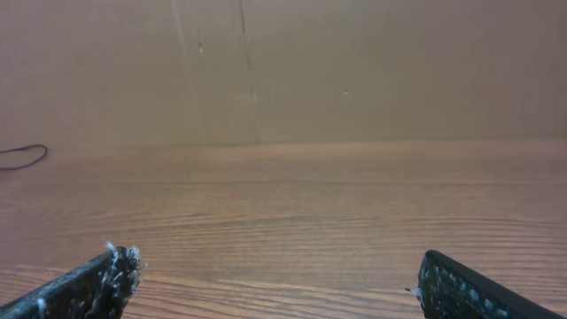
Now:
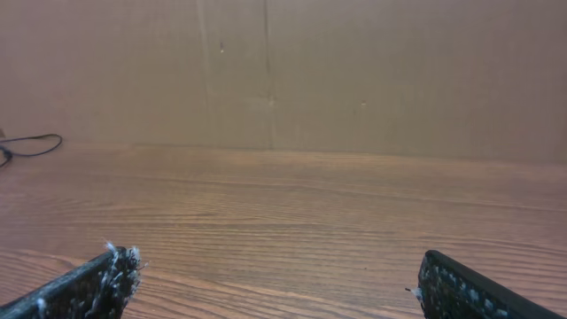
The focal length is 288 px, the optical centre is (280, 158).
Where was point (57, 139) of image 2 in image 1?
[42, 150]
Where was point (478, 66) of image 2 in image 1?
[454, 49]
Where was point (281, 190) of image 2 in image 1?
[270, 184]
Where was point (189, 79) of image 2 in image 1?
[170, 80]
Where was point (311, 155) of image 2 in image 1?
[298, 147]
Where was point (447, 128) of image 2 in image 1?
[428, 111]
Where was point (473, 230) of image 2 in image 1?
[454, 210]
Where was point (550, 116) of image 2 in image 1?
[524, 93]
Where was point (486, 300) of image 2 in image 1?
on the gripper
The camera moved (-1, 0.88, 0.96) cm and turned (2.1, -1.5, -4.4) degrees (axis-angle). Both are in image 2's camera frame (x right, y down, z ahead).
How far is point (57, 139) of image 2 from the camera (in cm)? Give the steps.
Match in image 1: (42, 150)
Lens distortion: small
Corrected for the turn = (42, 150) rotated by (-2.1, 1.5, 4.4) degrees = (56, 143)
Shift in y = 143 − 139 = 4 px, too small to triangulate
Estimated depth ≈ 79.5 cm
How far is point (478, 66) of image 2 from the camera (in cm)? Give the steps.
Match in image 1: (454, 49)
Lens distortion: small
Corrected for the turn = (454, 49) rotated by (-2.1, 1.5, 4.4) degrees = (470, 73)
Shift in x = 470 − 478 = -8 px, too small to triangulate
Estimated depth ≈ 51.1 cm
